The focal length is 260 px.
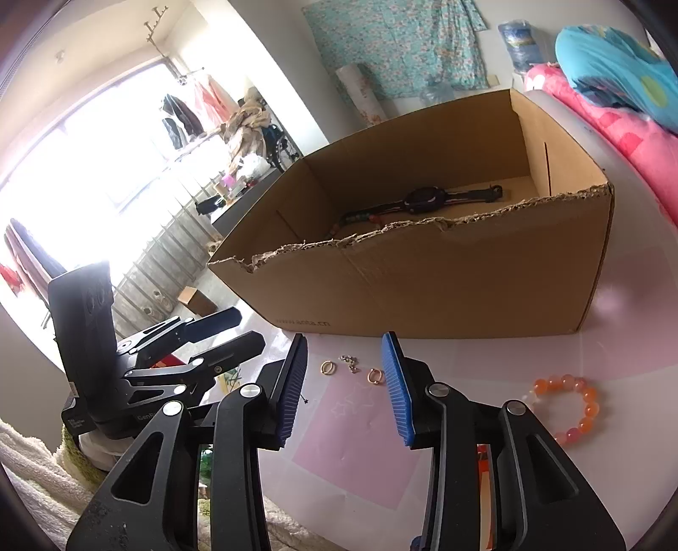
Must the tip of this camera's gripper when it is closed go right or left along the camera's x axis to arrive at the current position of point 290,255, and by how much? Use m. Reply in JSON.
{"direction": "left", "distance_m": 0.035}

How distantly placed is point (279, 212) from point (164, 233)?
2.38 m

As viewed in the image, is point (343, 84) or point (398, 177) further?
point (343, 84)

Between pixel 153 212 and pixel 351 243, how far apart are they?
8.449ft

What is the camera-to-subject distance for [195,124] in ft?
5.45

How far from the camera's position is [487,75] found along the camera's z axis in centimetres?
128.7

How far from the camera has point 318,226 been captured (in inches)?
14.11

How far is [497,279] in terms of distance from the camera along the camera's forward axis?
114mm

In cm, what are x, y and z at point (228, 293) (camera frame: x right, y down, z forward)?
(-76.9, 10.4, 157.5)

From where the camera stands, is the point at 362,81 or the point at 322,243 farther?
the point at 362,81

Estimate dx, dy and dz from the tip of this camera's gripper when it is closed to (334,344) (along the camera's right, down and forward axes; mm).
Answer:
(-12, 24, 105)

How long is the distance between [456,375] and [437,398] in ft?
0.34

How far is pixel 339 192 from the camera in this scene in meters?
0.37

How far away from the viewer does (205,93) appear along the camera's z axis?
5.630 feet

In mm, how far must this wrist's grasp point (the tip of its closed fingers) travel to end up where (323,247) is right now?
55

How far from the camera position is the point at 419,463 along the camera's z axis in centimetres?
12.8

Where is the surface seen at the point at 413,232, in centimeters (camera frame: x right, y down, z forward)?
(2.9, -2.0, 11.0)

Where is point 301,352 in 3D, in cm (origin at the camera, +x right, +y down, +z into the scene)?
(-1.8, 3.0, 10.2)

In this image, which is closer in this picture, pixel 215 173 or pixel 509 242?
pixel 509 242

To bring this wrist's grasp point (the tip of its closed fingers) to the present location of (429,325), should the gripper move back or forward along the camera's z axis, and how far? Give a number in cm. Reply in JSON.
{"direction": "forward", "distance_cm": 4.1}

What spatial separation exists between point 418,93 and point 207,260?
247.4cm

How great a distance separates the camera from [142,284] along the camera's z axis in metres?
1.84

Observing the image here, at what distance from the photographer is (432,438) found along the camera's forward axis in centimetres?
6.4

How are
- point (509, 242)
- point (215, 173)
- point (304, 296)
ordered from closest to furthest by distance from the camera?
point (509, 242)
point (304, 296)
point (215, 173)

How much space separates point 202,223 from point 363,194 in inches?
97.92

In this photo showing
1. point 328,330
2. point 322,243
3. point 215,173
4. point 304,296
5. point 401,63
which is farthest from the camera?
point 215,173
